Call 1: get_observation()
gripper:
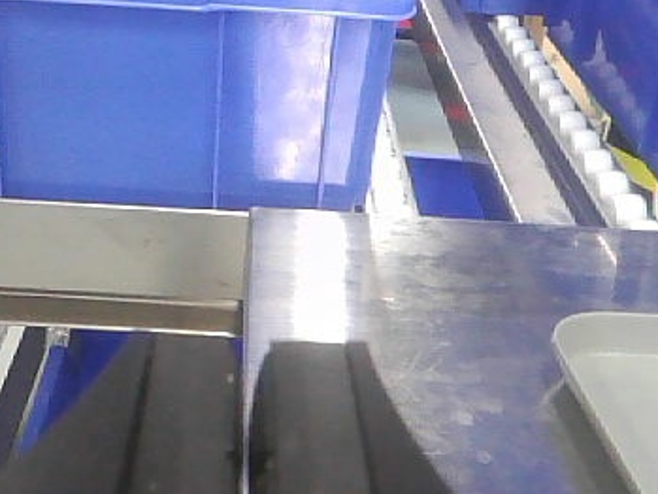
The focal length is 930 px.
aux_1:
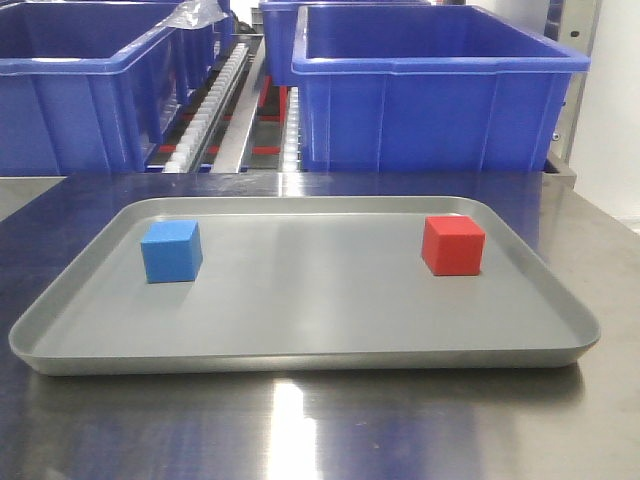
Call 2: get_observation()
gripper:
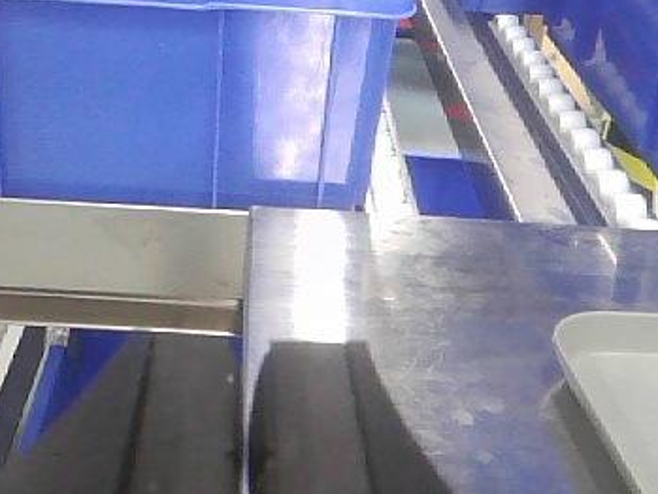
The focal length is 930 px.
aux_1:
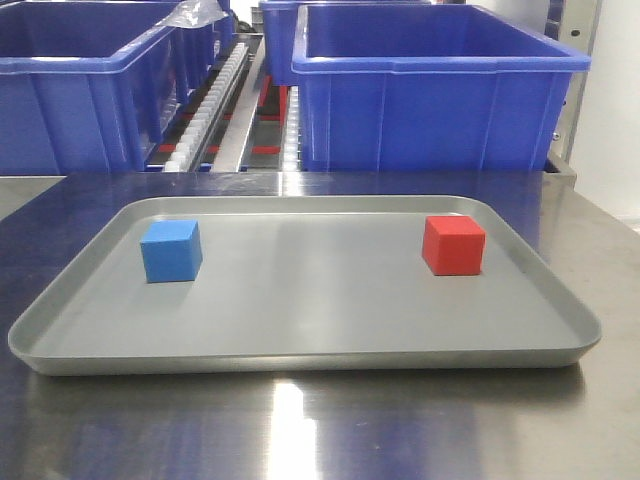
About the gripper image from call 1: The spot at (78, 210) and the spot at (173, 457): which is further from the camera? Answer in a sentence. Of the spot at (78, 210) and the spot at (173, 457), the one sitting further away is the spot at (78, 210).
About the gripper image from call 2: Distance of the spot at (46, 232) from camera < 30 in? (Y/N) Y
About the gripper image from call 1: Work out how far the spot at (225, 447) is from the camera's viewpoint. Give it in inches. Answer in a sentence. The spot at (225, 447) is at a depth of 3.8 in.
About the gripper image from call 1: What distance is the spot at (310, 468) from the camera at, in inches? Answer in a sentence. The scene depth at the spot at (310, 468) is 3.6 in.
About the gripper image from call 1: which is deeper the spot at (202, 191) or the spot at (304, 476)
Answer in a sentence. Of the spot at (202, 191) and the spot at (304, 476), the more distant from the viewpoint is the spot at (202, 191).
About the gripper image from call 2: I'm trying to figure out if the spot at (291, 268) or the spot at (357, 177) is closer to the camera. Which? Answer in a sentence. Checking the spot at (291, 268) against the spot at (357, 177), the one with less depth is the spot at (291, 268).
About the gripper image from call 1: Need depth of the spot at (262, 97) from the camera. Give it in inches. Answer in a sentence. Relative to the camera, the spot at (262, 97) sits at a depth of 21.3 in.
